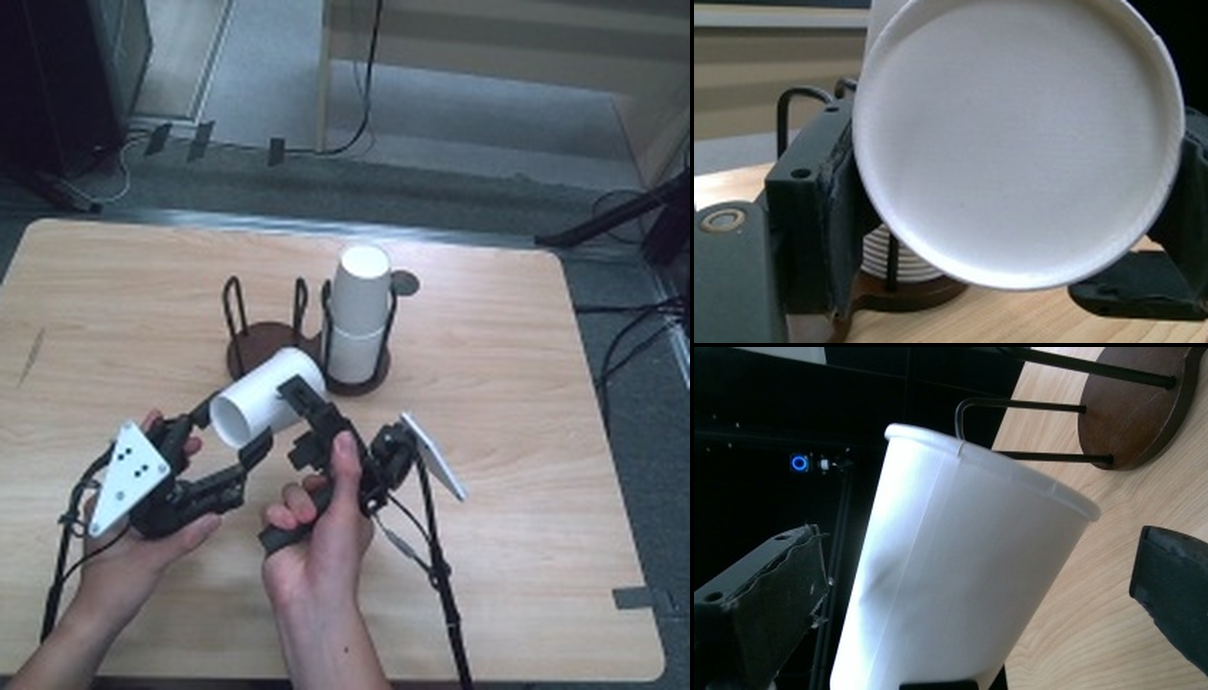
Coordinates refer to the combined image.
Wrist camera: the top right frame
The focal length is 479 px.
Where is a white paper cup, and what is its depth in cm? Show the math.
Position in the image: (1020, 124)
Opposite edges: (858, 93), (1176, 157)
Span in pixels = √((1176 - 858)² + (157 - 93)²) = 324 px
Actual span ≈ 5.9 cm
Depth = focal length × actual span / span in pixels = 479 × 5.9 / 324 = 8.7 cm
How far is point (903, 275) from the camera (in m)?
0.294
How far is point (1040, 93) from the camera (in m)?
0.091
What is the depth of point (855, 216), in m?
0.092
